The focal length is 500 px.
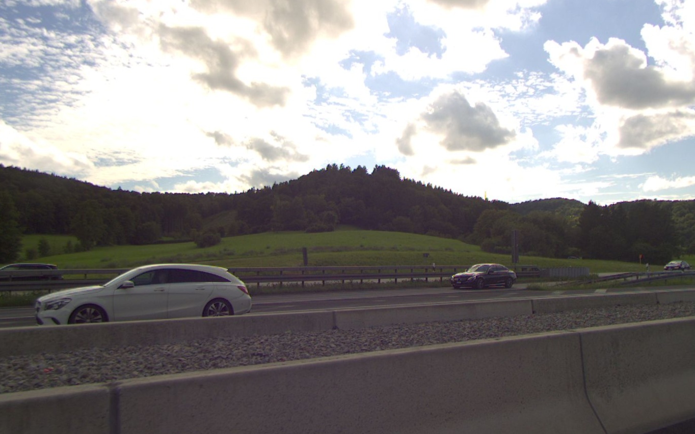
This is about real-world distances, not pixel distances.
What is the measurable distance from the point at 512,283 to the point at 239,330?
2633cm

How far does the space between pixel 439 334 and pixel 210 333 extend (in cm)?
231

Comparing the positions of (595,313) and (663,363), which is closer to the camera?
(663,363)

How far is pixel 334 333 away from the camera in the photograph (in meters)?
5.01

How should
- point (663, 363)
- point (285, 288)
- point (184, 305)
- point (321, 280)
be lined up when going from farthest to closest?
point (321, 280) → point (285, 288) → point (184, 305) → point (663, 363)

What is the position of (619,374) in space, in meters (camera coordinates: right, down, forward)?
(2.35, 1.31, 4.36)

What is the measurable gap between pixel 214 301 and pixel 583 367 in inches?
344

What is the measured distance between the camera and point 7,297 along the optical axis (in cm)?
1789

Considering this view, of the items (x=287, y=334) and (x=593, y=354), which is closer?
(x=593, y=354)

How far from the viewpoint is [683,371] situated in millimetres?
4871

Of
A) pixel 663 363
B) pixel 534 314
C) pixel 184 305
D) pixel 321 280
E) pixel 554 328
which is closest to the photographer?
pixel 663 363

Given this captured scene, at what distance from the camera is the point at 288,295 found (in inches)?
485

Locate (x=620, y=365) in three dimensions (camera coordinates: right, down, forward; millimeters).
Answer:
(2360, 1237, 4385)

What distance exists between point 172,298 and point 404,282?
20193 mm

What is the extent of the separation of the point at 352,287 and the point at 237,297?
51.2ft

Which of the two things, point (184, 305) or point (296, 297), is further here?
point (296, 297)

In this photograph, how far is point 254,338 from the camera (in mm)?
4656

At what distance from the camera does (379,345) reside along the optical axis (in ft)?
14.6

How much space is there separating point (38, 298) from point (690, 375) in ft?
66.5

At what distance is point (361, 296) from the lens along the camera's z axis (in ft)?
64.6

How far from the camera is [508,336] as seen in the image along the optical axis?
4.91 meters

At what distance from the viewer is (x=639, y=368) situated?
454 centimetres

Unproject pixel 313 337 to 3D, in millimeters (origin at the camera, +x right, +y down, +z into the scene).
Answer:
(-338, 1124, 4784)
